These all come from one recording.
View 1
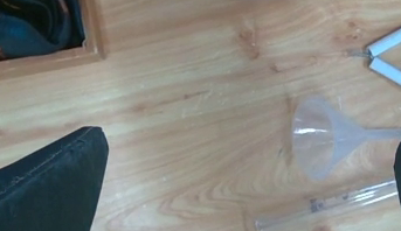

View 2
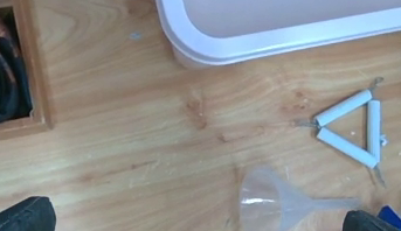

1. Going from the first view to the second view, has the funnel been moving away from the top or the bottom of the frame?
the top
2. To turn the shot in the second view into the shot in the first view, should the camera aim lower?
yes
